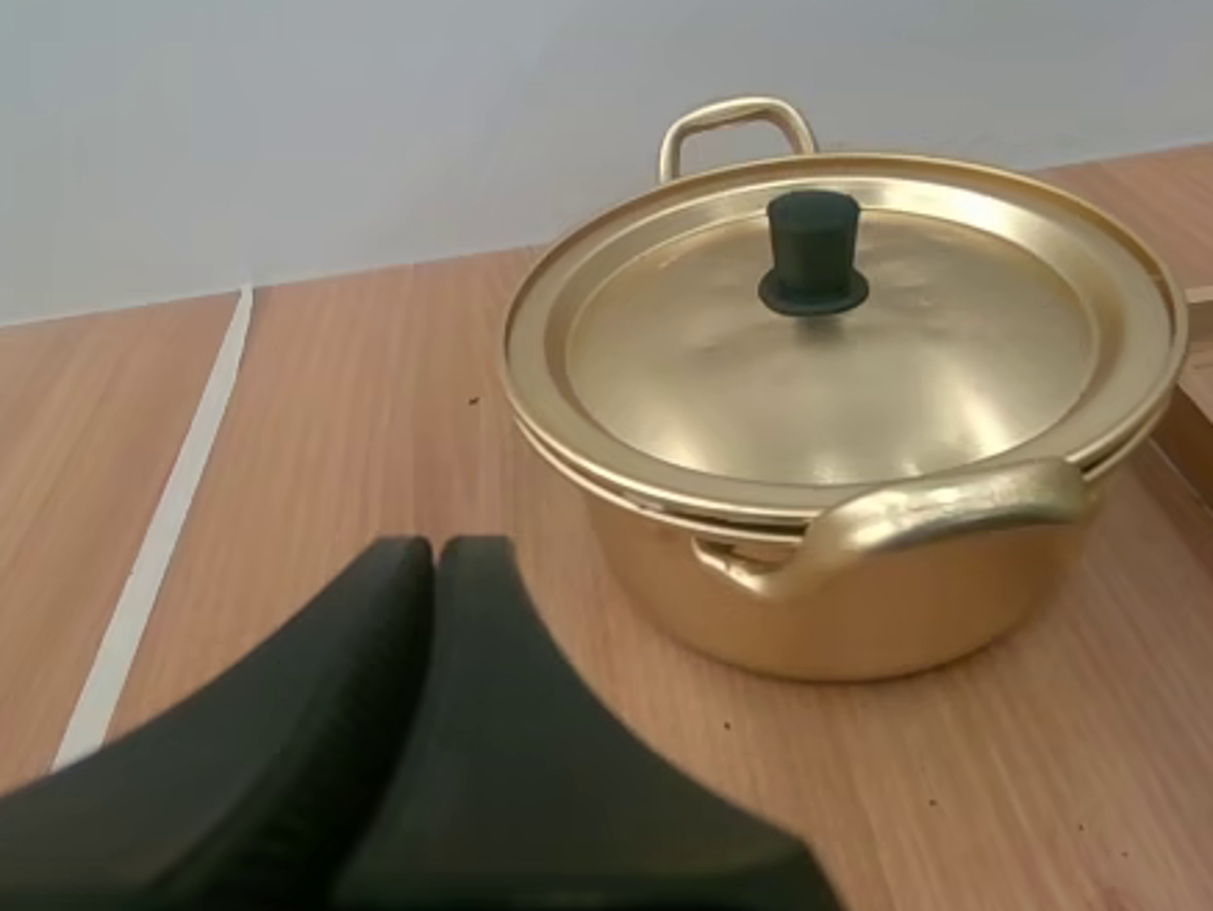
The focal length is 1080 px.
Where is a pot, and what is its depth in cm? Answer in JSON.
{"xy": [845, 393], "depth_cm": 24.9}
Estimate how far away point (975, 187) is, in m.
0.321
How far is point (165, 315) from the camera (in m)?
0.498
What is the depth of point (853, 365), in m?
0.256
